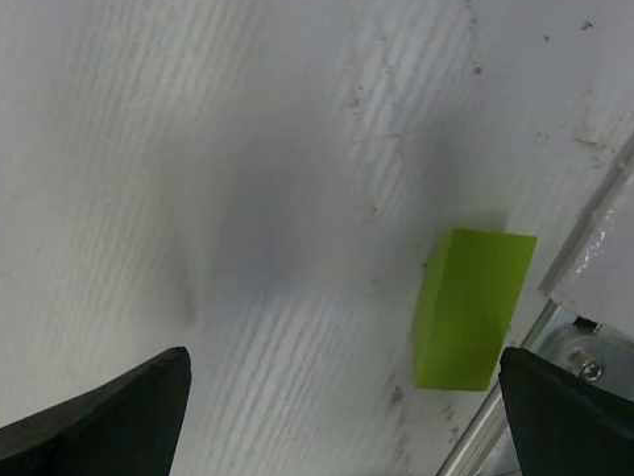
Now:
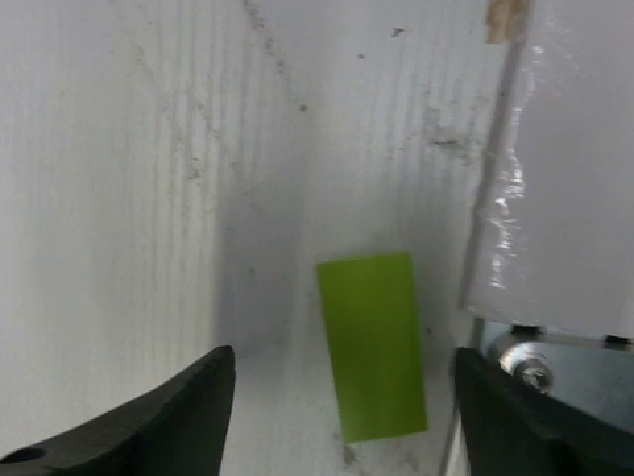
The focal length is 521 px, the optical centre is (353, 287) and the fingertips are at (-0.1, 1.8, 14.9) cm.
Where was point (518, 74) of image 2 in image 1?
out of view
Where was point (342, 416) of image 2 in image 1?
[415, 362]
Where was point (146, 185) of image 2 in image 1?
[304, 98]
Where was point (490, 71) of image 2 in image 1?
out of view
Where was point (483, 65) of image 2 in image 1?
out of view
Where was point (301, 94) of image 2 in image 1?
[481, 56]
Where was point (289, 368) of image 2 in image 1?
[374, 306]
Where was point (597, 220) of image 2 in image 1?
out of view
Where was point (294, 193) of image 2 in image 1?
[438, 148]
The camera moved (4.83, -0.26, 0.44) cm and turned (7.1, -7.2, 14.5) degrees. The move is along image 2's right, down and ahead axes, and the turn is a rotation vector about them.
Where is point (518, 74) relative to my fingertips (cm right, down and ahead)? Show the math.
Same point in image 1: out of view, so can't triangulate
Estimated depth ~ 13.0 cm
Right of the camera = (x - centre x) * depth / focal length = (518 - 353) * 13.0 / 521 = 4.1 cm
Down from the camera = (y - centre y) * depth / focal length = (74 - 287) * 13.0 / 521 = -5.3 cm
Offset = (right, down, depth) - fingertips = (4.1, -5.3, 13.0) - (-0.1, 1.8, 14.9) = (4.2, -7.1, -1.9) cm
Would the fingertips close on that exact spot? no
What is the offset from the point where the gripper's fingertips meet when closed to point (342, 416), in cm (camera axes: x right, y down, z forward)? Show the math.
Same point in image 1: (415, 362)
Lens distortion: small
Corrected for the turn = (415, 362) rotated by (-7.1, 7.2, -14.5) degrees = (511, 404)
Parallax in x = 511 - 342 = 169 px
Pixels from centre = 511 - 353 = 158 px
Depth = (focal length * move right - pixels from centre * move ahead) / parallax = (521 * 4.83 - 158 * 0.44) / 169 = (2516.43 - 69.52) / 169 = 2446.91 / 169 = 14.5 cm
Right of the camera = (x - centre x) * depth / focal length = (342 - 353) * 14.5 / 521 = -0.3 cm
Down from the camera = (y - centre y) * depth / focal length = (416 - 287) * 14.5 / 521 = 3.6 cm
Offset = (right, down, depth) - fingertips = (-0.3, 3.6, 14.5) - (-0.1, 1.8, 14.9) = (-0.2, 1.8, -0.4) cm
Would the fingertips close on that exact spot? yes
